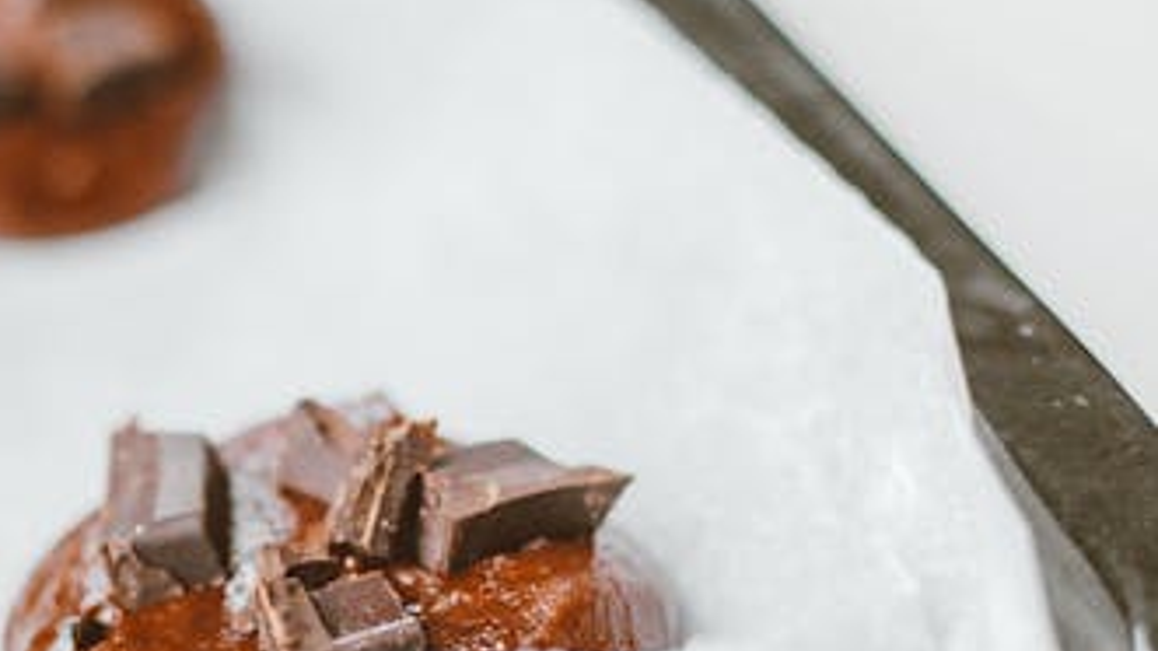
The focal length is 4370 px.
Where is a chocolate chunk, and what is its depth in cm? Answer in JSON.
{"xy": [505, 502], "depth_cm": 39.0}
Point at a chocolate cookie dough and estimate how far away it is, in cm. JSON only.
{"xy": [299, 603], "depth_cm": 38.2}
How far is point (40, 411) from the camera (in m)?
0.446
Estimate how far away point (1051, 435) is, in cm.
38.0
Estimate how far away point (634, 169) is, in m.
0.444
